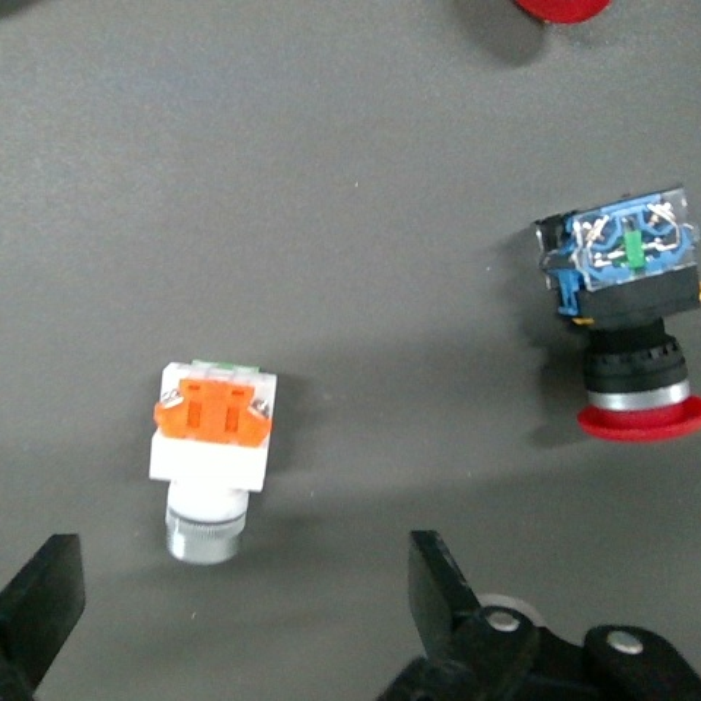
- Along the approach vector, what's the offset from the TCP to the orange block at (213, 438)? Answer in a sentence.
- Along the tool axis, the orange block at (213, 438) sits beyond the tool tip by 1.6cm.
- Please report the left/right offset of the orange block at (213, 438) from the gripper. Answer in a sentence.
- The left/right gap between the gripper fingers and the orange block at (213, 438) measures 1.1cm to the left.
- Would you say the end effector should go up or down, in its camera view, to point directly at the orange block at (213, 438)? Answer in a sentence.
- The gripper, to aim squarely at the orange block at (213, 438), must move in the image up.
